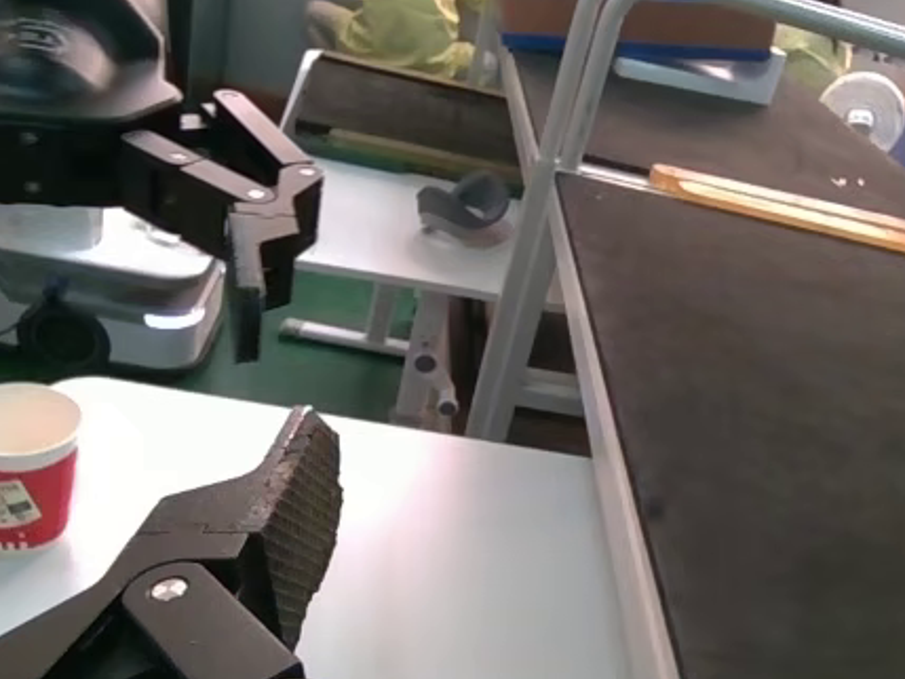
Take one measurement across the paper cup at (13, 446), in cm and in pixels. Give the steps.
True size ≈ 12.5 cm
Opposite edges: (13, 384), (13, 549)
Size in pixels = 549 - 384 = 165 px
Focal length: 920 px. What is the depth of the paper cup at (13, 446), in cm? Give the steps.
Distance from the camera = focal length × true size / size in pixels = 920 × 12.5 / 165 = 69.7 cm
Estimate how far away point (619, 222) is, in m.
0.976
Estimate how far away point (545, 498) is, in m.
0.923
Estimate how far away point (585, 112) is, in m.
1.059
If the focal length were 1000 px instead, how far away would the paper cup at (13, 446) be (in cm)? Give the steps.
Distance from the camera = focal length × true size / size in pixels = 1000 × 12.5 / 165 = 75.8 cm
